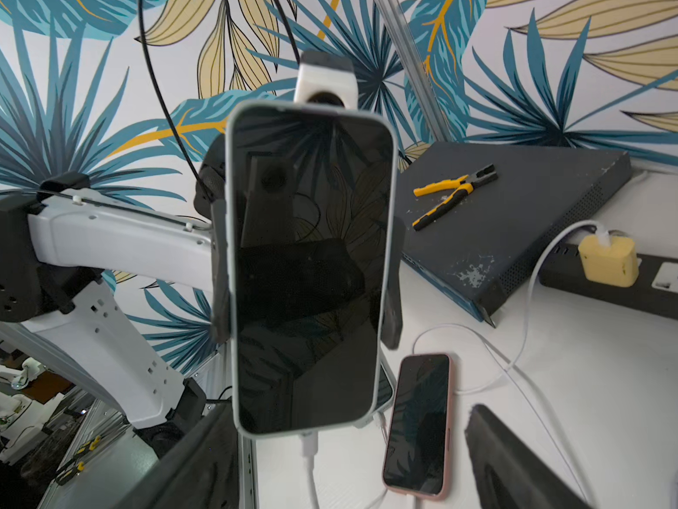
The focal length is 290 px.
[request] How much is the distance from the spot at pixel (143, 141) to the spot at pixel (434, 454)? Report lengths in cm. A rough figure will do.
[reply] Around 70 cm.
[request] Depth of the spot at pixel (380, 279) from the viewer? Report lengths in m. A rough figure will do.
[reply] Around 0.14 m.
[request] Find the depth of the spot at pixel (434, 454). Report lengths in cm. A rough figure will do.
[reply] Around 31 cm.
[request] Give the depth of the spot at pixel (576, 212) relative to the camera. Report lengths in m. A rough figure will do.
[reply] Around 0.38 m.
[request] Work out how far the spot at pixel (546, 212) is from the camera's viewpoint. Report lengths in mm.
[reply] Around 394 mm.
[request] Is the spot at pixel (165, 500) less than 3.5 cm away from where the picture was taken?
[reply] Nope.
